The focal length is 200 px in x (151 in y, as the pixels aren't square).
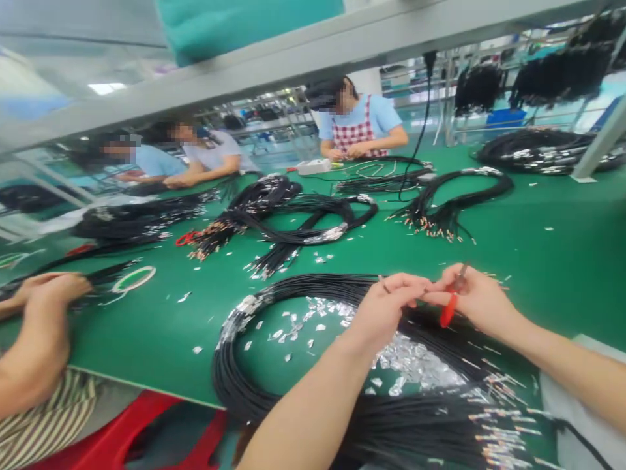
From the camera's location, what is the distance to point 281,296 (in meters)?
0.448

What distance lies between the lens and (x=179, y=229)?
3.130 ft

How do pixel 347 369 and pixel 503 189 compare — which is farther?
pixel 503 189

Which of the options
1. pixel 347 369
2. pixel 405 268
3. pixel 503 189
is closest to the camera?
pixel 347 369

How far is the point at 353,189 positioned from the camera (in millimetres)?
742

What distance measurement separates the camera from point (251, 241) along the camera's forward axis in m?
0.699

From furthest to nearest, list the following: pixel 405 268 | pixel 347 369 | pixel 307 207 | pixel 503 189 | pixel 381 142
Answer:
pixel 381 142
pixel 307 207
pixel 503 189
pixel 405 268
pixel 347 369

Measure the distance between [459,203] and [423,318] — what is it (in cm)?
40.6

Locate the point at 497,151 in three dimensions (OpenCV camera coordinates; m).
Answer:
(0.666, -0.409, 0.599)

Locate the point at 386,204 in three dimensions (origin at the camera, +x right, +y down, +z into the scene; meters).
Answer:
(0.235, -0.131, 0.619)

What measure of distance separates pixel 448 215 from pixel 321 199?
1.457ft

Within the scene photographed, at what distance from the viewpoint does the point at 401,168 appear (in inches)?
31.50

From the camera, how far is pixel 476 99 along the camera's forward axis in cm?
156.6

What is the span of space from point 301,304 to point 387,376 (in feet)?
0.695

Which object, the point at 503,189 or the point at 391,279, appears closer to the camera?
the point at 391,279

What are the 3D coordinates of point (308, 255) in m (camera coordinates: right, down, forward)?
(-0.007, 0.069, 0.544)

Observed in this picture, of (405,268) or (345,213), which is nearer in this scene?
(405,268)

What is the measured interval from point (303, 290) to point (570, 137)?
1.132m

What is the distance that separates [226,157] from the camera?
154.0 cm

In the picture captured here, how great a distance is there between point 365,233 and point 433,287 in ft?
1.047

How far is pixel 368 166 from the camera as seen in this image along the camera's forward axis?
92.8 centimetres

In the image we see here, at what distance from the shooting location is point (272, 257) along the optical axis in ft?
1.918

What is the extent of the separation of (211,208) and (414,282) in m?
1.025
